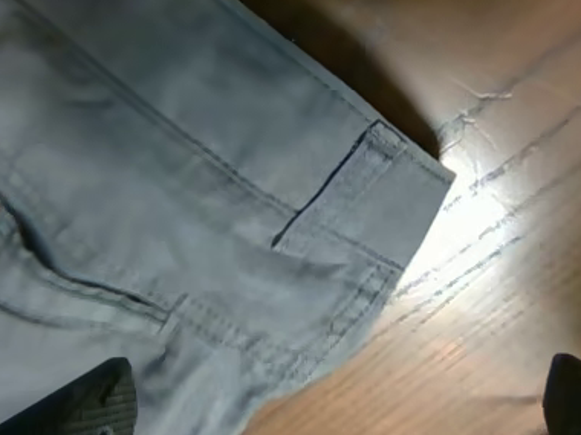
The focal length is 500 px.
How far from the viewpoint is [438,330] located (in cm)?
19.5

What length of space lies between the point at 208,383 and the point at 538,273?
4.99 inches

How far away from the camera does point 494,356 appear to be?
19.9 centimetres

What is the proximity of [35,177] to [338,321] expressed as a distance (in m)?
0.105

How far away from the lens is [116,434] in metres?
0.093

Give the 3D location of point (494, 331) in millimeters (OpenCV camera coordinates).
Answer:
(82, 46, 193)

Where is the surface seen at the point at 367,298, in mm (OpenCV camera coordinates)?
(26, 27, 165)

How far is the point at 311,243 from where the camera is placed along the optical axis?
0.150 m

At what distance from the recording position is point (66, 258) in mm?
163

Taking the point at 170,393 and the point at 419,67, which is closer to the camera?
the point at 419,67

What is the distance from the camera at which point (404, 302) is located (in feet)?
0.624

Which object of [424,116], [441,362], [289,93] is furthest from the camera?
[441,362]

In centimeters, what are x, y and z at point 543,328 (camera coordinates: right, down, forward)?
(10.1, 4.5, 19.0)

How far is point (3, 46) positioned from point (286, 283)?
0.108 metres

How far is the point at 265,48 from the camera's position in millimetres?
134

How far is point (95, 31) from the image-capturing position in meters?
0.145

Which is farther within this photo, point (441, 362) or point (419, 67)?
point (441, 362)

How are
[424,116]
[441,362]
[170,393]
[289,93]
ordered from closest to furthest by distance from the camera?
1. [289,93]
2. [424,116]
3. [170,393]
4. [441,362]

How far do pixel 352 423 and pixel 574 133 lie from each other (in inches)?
6.14

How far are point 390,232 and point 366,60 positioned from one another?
0.175 feet

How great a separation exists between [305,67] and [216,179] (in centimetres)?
3.9

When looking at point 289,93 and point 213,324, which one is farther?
point 213,324

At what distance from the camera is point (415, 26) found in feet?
0.469
